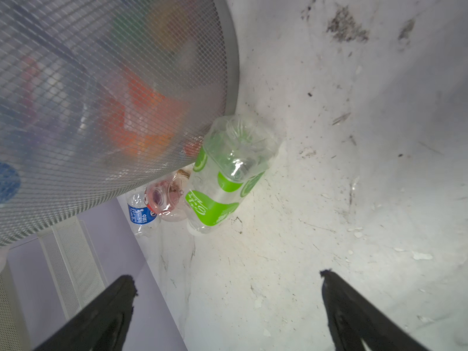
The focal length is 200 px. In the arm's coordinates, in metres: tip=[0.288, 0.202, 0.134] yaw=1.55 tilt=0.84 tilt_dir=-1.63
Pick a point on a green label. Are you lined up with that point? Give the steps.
Green label: pixel (228, 185)
Where the gripper would land if lowered vertically: (326, 191)
Gap right in the picture: about -0.058 m
Gap up in the picture: about 0.004 m
Picture right, in the arm's axes = (cos(yaw), sin(yaw)) = (cos(1.55), sin(1.55)) = (0.021, 1.000)
Picture up, in the arm's axes = (-sin(yaw), cos(yaw)) = (-1.000, 0.021)
Move = gap right * picture right + gap up * picture up = -0.058 * (0.021, 1.000) + 0.004 * (-1.000, 0.021) = (-0.005, -0.058) m
New position = tip + move = (0.288, 0.202) + (-0.005, -0.058) = (0.283, 0.144) m
Length of the move = sqrt((-0.005)^2 + (-0.058)^2) = 0.058 m
Lined up (within 0.02 m)? 0.058 >= 0.02, so no
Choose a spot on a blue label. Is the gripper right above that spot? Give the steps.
Blue label: pixel (142, 216)
Where the gripper would land if lowered vertically: (326, 191)
Gap right in the picture: about -0.312 m
Gap up in the picture: about -0.168 m
Picture right, in the arm's axes = (cos(yaw), sin(yaw)) = (cos(1.55), sin(1.55)) = (0.021, 1.000)
Picture up, in the arm's axes = (-sin(yaw), cos(yaw)) = (-1.000, 0.021)
Move = gap right * picture right + gap up * picture up = -0.312 * (0.021, 1.000) + (-0.168) * (-1.000, 0.021) = (0.161, -0.316) m
New position = tip + move = (0.288, 0.202) + (0.161, -0.316) = (0.449, -0.114) m
Length of the move = sqrt(0.161^2 + (-0.316)^2) = 0.355 m
Lined up (within 0.02 m)? 0.355 >= 0.02, so no
